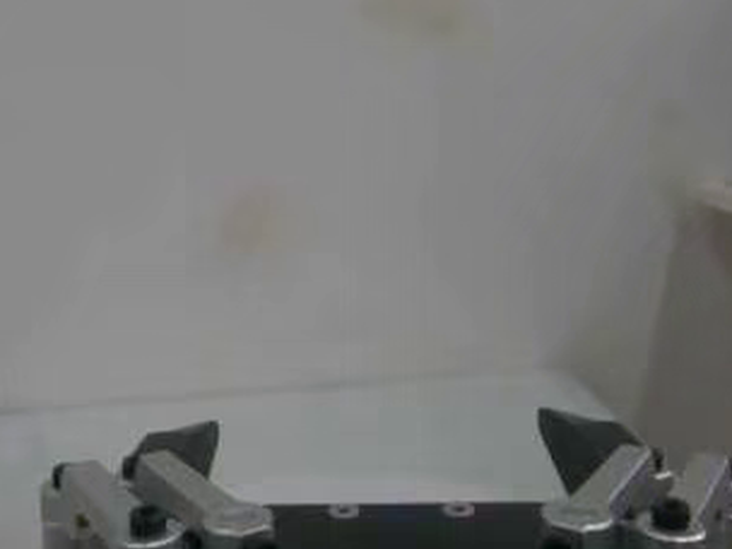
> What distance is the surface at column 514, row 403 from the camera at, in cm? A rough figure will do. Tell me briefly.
Close to 65cm.
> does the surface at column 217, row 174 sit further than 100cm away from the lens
Nope
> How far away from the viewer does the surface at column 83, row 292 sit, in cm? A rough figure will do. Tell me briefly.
64cm from the camera.
